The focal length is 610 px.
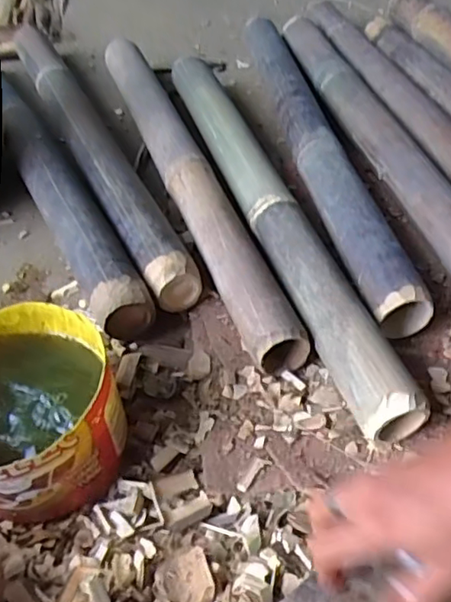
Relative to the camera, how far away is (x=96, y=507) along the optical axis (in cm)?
48.1

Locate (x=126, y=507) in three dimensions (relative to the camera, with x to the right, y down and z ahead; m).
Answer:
(-0.079, 0.164, 0.481)

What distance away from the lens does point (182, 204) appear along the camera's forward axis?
27.20 inches

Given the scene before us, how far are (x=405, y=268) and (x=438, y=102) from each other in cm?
33.5

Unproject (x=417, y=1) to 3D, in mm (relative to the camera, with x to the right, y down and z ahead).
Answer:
(285, -444, 922)

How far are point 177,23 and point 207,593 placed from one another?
988 millimetres

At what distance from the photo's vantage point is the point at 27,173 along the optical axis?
0.74 m

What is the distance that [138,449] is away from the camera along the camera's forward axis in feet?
1.72

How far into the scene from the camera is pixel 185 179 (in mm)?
700

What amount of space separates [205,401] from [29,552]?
0.19 m

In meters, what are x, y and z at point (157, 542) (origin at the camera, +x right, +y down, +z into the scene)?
(-0.052, 0.186, 0.461)

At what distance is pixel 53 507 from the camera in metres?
0.47

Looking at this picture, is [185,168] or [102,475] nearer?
[102,475]

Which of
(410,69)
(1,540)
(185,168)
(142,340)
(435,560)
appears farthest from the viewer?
(410,69)

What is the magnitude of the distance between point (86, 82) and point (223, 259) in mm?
530

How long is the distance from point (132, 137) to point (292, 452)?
1.748ft

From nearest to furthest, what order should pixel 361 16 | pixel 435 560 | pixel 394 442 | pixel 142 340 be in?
pixel 435 560 < pixel 394 442 < pixel 142 340 < pixel 361 16

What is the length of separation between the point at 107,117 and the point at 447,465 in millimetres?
748

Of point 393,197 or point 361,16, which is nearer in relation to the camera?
point 393,197

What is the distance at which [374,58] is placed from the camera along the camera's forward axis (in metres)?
0.89

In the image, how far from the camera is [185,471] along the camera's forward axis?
0.51 metres

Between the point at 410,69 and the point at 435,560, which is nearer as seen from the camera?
the point at 435,560

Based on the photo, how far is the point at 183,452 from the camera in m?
0.52
